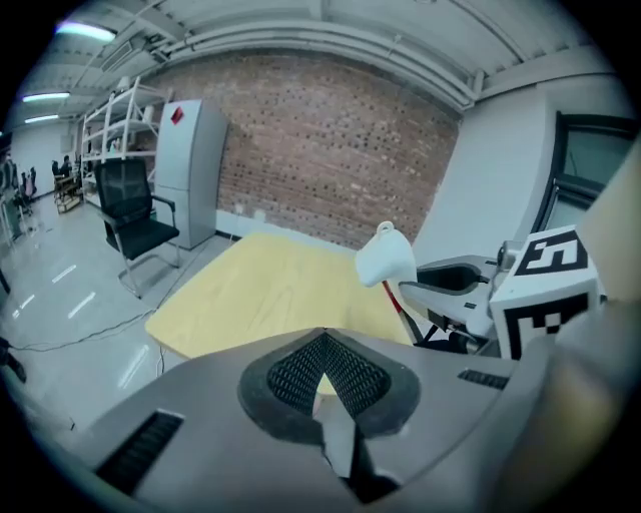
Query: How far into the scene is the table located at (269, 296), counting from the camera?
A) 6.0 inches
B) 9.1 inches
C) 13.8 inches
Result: C) 13.8 inches
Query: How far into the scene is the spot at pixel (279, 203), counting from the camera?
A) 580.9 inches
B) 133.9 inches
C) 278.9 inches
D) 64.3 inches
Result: D) 64.3 inches
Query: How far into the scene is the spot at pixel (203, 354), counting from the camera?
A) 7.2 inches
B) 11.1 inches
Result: A) 7.2 inches
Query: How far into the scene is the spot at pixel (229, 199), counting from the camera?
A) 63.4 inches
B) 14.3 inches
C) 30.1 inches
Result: A) 63.4 inches
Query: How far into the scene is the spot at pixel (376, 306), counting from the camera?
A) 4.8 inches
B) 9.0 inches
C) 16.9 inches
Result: C) 16.9 inches
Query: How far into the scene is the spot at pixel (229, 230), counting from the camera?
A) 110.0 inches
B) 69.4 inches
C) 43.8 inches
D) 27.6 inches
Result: B) 69.4 inches
